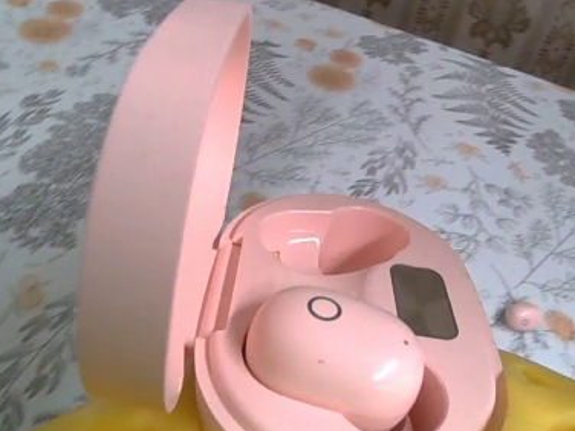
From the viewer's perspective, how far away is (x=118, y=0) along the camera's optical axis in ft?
1.795

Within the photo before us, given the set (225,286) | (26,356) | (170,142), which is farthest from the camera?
(26,356)

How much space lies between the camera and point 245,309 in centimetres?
7.8

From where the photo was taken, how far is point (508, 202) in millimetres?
427

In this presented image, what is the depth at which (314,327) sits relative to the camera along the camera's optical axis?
67 millimetres

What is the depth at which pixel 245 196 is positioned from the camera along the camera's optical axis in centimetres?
39.1

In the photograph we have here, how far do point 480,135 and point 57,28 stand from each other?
0.364 metres

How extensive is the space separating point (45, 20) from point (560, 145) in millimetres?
450

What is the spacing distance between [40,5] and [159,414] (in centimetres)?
53.2

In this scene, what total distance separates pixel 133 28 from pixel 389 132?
241 millimetres

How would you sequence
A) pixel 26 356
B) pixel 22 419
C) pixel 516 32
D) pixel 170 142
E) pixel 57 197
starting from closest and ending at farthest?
pixel 170 142 < pixel 22 419 < pixel 26 356 < pixel 57 197 < pixel 516 32

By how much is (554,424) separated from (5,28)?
522 millimetres

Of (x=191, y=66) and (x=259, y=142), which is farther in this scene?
(x=259, y=142)

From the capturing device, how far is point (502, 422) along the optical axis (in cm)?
6.9

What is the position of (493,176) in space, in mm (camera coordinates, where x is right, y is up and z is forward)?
(158, 30, 446)

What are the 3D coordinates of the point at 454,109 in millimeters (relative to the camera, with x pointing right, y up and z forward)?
(146, 93, 506)

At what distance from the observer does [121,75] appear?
0.465 metres

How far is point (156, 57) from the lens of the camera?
0.062 meters

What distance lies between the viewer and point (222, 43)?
0.067m

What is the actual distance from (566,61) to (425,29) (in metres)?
0.158

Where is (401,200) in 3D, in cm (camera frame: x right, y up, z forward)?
(8.0, 1.0, 41.1)

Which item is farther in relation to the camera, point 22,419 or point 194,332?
point 22,419

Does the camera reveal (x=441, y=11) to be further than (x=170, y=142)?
Yes
